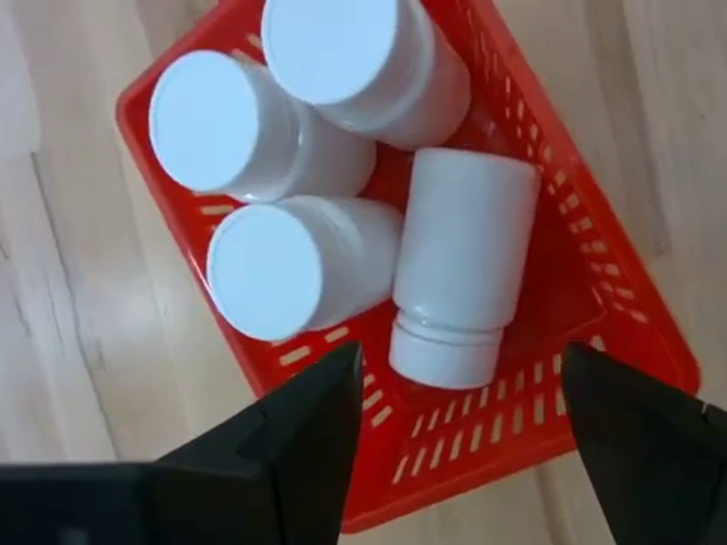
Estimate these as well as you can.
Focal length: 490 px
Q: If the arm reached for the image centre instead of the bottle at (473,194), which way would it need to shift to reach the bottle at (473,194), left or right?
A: Right
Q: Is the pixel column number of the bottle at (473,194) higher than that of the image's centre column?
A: Yes
